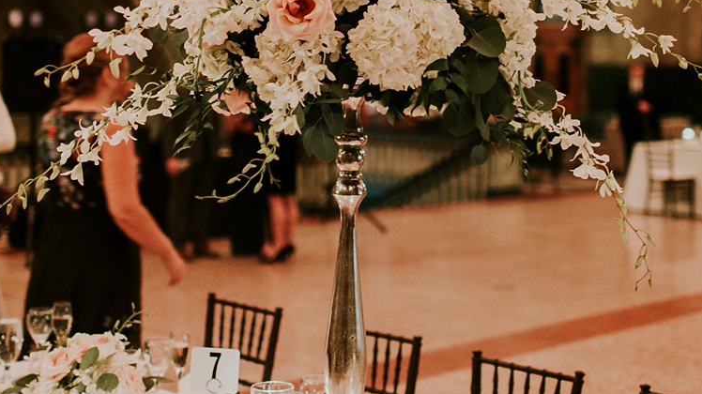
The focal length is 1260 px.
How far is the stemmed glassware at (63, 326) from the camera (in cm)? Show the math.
Opposite edges: (62, 301), (62, 346)
Real size: about 12.0 cm
Apparent size = 346 - 301 = 45 px
Depth = focal length * real size / apparent size = 1260 * 12.0 / 45 = 336.0 cm
